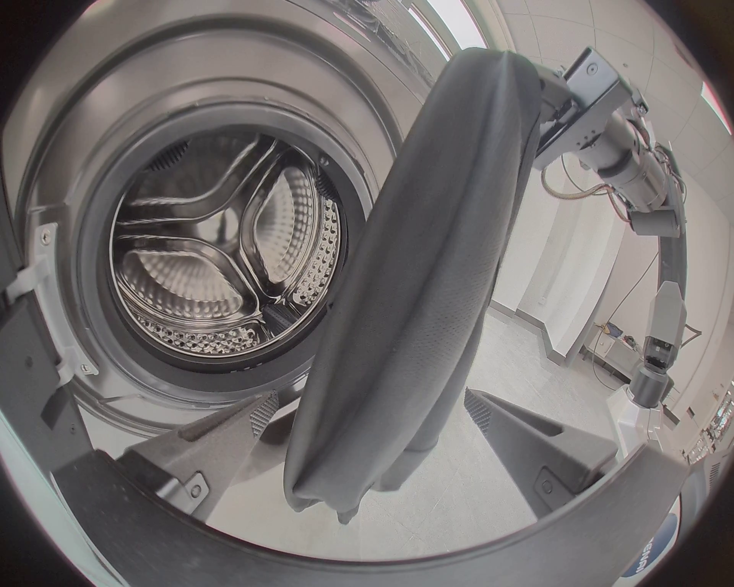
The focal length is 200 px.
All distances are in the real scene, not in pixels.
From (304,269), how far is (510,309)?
91.38 inches

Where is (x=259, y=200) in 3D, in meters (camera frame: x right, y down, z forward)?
(-0.230, -0.201, 0.374)

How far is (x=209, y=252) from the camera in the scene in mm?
340

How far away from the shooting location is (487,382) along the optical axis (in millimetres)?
848

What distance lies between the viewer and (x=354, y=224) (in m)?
0.251

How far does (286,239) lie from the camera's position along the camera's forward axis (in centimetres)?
47.9

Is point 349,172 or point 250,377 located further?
point 250,377

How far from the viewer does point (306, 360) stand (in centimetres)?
27.9

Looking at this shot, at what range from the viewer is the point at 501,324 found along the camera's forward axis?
67.67 inches

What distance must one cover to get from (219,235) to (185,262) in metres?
0.094

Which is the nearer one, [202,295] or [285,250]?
[202,295]

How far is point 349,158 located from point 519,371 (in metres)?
1.440

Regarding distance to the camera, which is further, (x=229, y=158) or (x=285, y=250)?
(x=285, y=250)

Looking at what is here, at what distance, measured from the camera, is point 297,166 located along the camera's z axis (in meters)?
0.417

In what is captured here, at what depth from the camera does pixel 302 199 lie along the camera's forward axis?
46.4 centimetres

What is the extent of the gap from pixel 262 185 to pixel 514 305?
248.0 centimetres

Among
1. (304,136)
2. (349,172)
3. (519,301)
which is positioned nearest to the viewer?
(304,136)

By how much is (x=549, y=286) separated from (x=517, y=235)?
2.607 feet

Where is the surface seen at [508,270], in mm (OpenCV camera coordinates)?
(1549, -246, 1871)

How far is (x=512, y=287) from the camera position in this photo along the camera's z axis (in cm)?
188.9

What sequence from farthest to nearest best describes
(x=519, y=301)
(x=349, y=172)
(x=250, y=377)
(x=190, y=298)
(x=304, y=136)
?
(x=519, y=301)
(x=190, y=298)
(x=250, y=377)
(x=349, y=172)
(x=304, y=136)

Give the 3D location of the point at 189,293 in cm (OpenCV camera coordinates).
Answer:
(-39.8, 0.1, 35.8)

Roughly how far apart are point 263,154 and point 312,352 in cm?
41.2
